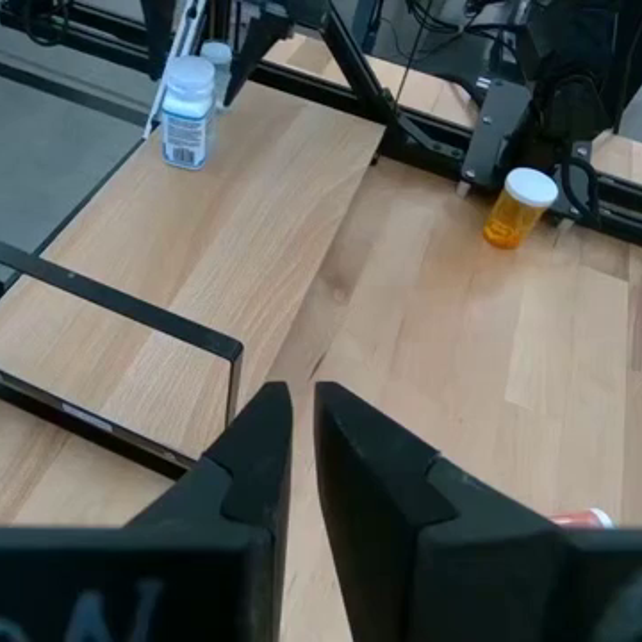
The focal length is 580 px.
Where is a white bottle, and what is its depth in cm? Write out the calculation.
Position in the image: (189, 72)
Endpoints: (188, 57), (188, 168)
Apparent span = 168 - 57 = 111 px
True span ≈ 9.1 cm
Distance from the camera = focal length * true span / apparent span = 580 * 9.1 / 111 = 47.5 cm
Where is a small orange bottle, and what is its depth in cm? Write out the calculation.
Position in the image: (526, 197)
Endpoints: (501, 247), (539, 172)
Apparent span = sqrt((539 - 501)^2 + (247 - 172)^2) = 84 px
True span ≈ 7.5 cm
Distance from the camera = focal length * true span / apparent span = 580 * 7.5 / 84 = 51.8 cm
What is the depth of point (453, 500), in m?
0.065
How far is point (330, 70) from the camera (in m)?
0.718
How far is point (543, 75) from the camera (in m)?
0.503
